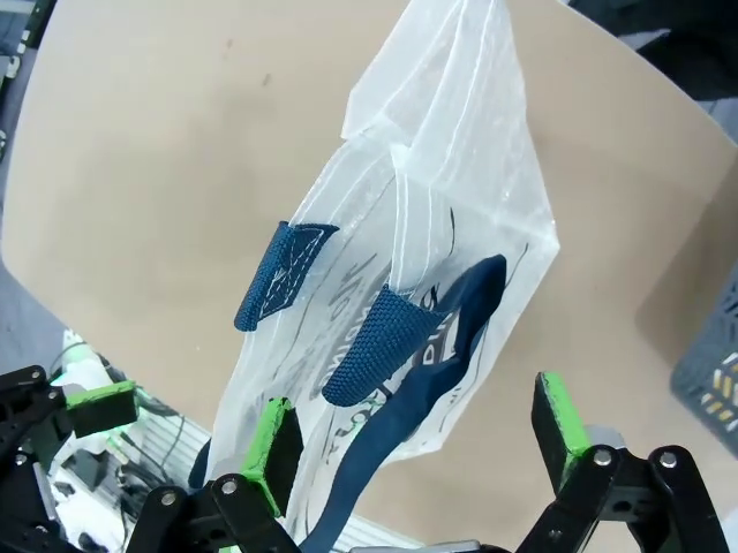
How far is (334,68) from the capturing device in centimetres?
32.9

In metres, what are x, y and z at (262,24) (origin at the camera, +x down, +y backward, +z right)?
(-0.241, -0.325, -0.100)

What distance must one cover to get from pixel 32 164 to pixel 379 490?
0.626 metres

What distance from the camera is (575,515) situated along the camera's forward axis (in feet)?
0.215

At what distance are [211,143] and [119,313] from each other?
0.822 ft

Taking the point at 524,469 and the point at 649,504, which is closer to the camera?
the point at 649,504

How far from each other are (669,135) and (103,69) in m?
0.588

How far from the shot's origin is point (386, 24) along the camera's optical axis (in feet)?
1.014

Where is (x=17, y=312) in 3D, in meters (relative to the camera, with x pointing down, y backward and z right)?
(0.159, -1.792, -2.033)

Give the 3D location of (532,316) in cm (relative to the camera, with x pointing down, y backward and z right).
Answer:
(2.8, -36.4, 14.9)

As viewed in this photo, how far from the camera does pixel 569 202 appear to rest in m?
0.328

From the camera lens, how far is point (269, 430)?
114 millimetres

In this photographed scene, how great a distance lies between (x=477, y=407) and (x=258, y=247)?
0.270 meters

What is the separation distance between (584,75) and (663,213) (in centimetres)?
14.3

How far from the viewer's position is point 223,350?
1.437 ft

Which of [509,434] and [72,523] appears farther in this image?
[72,523]

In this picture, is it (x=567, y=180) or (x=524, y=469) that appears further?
(x=524, y=469)

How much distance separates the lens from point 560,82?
0.977 ft

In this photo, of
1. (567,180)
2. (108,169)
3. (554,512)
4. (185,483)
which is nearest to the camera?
(554,512)

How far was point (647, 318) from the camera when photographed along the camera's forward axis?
34.3 cm

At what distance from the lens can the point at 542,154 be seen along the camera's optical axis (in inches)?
12.62

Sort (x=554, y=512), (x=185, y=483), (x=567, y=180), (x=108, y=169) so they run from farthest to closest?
1. (x=185, y=483)
2. (x=108, y=169)
3. (x=567, y=180)
4. (x=554, y=512)

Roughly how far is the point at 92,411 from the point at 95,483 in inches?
34.56
